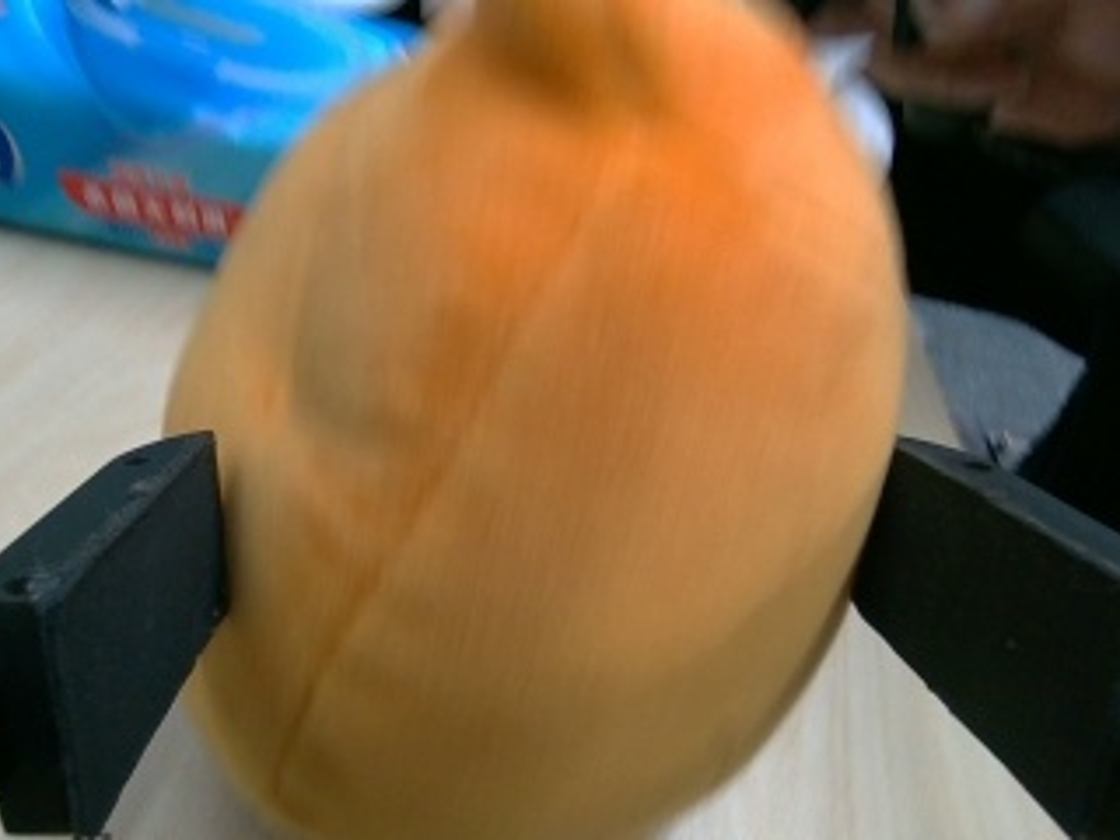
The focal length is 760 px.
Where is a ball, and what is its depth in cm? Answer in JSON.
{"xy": [554, 435], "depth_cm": 7.1}
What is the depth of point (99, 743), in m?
0.064
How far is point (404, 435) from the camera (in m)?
0.074
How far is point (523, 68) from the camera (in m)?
0.073
